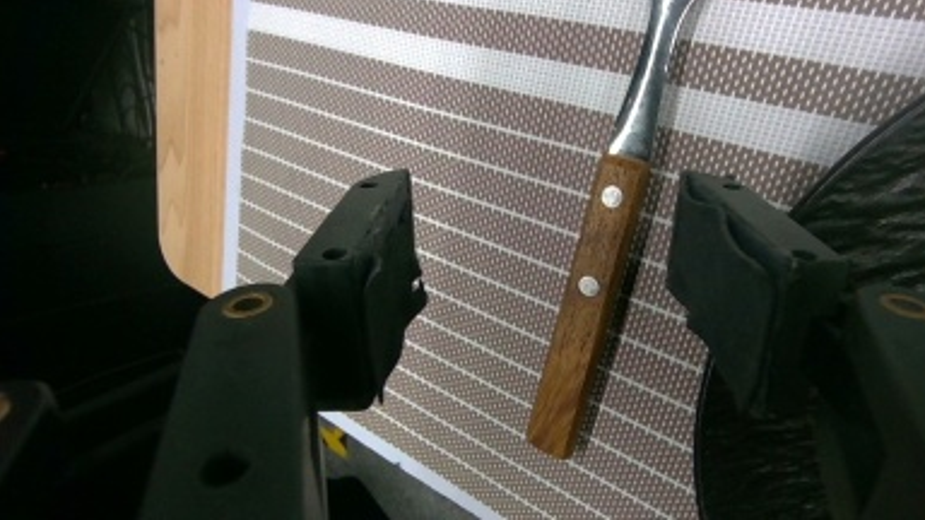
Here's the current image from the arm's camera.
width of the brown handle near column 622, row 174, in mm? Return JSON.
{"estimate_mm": 14}
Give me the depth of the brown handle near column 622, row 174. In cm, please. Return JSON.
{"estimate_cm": 14.0}
